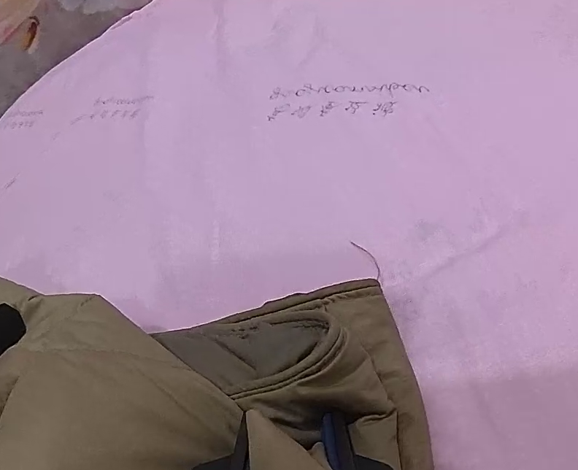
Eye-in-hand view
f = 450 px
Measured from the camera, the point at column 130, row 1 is 57.4 centimeters away.
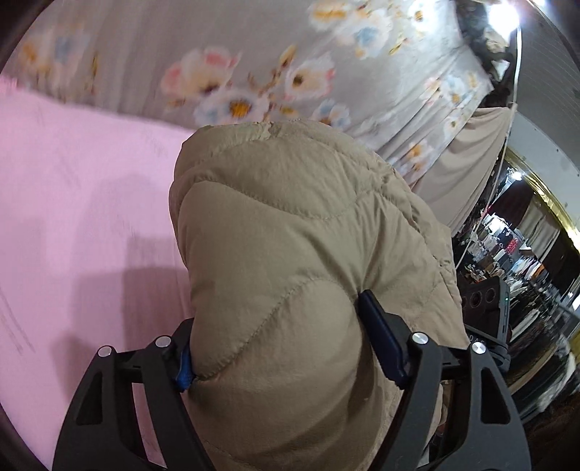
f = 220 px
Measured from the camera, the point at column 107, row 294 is 19.4 centimeters away.
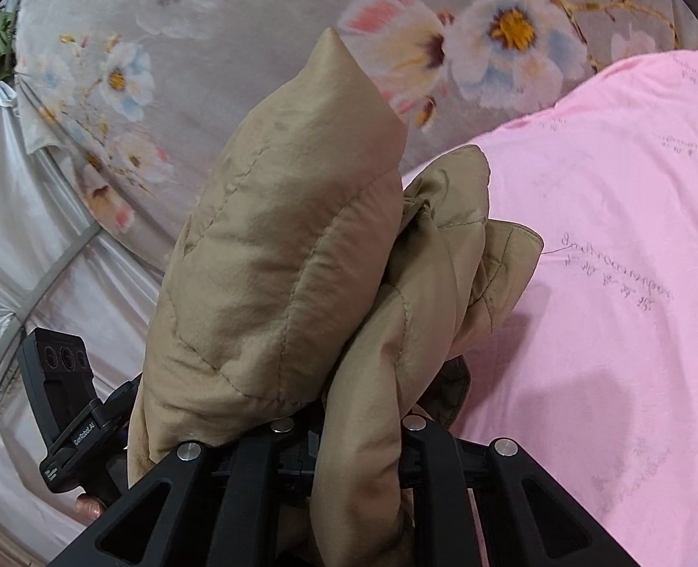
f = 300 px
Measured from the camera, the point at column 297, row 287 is 6.7 centimeters away.
